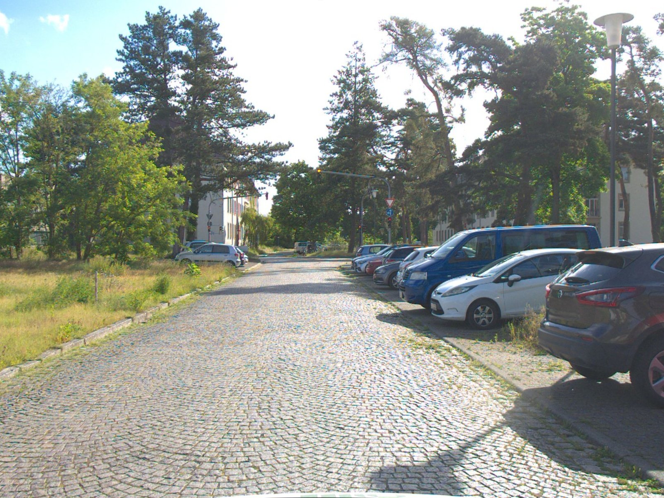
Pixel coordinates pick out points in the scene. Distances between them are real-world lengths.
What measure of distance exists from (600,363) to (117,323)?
9.27 metres

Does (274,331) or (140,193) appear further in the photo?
(140,193)

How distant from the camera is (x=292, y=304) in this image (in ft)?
56.3

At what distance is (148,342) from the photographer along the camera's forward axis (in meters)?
11.0

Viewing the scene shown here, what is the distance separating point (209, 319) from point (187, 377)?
252 inches

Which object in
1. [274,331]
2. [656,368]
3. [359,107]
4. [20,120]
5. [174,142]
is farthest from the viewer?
[359,107]

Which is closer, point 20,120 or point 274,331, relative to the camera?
point 274,331

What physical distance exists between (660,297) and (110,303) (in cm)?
1185

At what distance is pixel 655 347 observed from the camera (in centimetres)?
669

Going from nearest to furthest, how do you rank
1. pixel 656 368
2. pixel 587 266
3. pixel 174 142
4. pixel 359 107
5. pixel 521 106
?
1. pixel 656 368
2. pixel 587 266
3. pixel 521 106
4. pixel 174 142
5. pixel 359 107

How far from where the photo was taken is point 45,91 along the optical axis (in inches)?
1473

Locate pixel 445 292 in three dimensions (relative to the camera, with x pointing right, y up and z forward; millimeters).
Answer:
(2279, -835, 13458)

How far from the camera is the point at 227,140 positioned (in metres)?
59.3

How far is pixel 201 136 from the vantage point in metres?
55.3

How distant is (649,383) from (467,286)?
6.61m

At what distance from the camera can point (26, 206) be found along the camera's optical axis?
36289 mm

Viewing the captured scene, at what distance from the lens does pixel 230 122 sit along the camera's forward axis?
60.2 metres

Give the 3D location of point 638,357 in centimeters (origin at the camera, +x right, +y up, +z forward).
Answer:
(303, -102, 671)

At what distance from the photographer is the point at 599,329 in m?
6.88

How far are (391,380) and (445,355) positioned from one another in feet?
8.98

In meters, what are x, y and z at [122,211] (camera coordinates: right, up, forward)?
(-10.82, 1.85, 34.41)

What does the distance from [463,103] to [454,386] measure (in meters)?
35.4

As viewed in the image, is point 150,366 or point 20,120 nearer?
point 150,366
